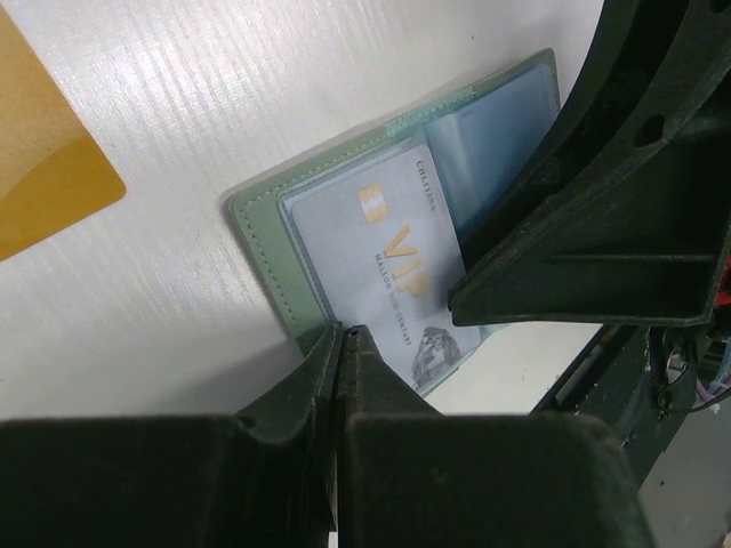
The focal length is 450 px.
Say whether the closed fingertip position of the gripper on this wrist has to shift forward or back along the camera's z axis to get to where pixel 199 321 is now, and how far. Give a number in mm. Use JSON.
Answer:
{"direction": "back", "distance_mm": 22}

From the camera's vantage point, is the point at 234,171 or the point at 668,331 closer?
the point at 234,171

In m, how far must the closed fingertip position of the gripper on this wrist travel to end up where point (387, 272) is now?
0.026

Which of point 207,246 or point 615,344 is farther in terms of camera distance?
point 615,344

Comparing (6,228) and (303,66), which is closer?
(6,228)

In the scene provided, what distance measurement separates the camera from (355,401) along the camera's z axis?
0.083 m

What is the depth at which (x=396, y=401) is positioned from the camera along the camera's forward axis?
83 mm

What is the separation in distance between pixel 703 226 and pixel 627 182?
1.09 inches

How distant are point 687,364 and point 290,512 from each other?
0.386 metres

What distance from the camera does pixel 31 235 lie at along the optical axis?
102mm

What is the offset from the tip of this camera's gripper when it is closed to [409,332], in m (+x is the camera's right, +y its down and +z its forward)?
(0.022, 0.001, 0.017)

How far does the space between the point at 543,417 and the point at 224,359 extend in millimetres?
115

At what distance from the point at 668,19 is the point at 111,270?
0.585 ft

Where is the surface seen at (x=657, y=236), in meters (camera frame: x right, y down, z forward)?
(0.091, -0.013, 0.140)

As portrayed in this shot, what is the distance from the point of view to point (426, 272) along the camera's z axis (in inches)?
6.54

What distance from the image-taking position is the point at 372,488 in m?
0.030

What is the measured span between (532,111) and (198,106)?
0.138 m

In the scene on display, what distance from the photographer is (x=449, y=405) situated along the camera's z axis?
0.196m

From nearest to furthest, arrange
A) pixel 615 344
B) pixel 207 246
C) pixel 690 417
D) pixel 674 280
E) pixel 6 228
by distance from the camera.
pixel 6 228 → pixel 207 246 → pixel 674 280 → pixel 615 344 → pixel 690 417

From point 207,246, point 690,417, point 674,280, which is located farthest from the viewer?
point 690,417

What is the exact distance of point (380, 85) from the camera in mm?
154

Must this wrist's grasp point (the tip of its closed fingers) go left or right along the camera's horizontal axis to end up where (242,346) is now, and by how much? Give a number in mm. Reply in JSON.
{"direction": "left", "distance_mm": 32}

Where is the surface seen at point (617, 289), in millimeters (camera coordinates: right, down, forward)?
(84, 3, 151)

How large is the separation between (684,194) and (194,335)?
0.493 ft

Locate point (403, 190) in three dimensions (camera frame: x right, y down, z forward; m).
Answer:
(0.012, -0.031, 0.157)

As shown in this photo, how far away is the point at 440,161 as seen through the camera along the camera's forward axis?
165mm

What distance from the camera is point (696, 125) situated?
0.115 metres
